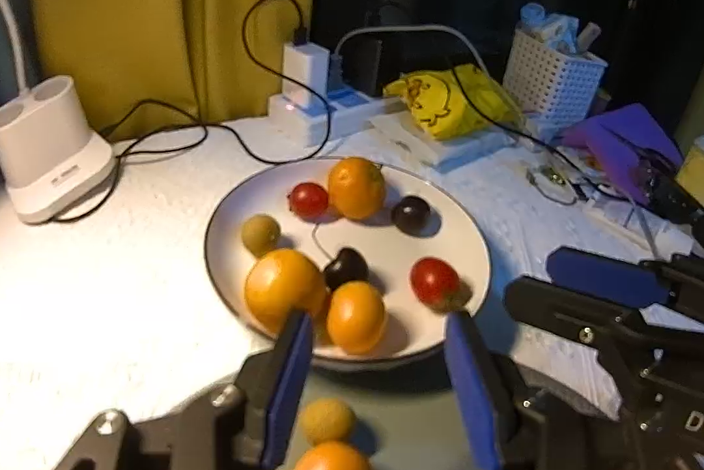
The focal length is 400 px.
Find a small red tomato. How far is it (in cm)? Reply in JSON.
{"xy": [307, 199], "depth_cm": 27.1}
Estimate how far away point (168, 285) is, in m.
0.225
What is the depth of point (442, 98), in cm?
36.6
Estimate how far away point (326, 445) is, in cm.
14.7
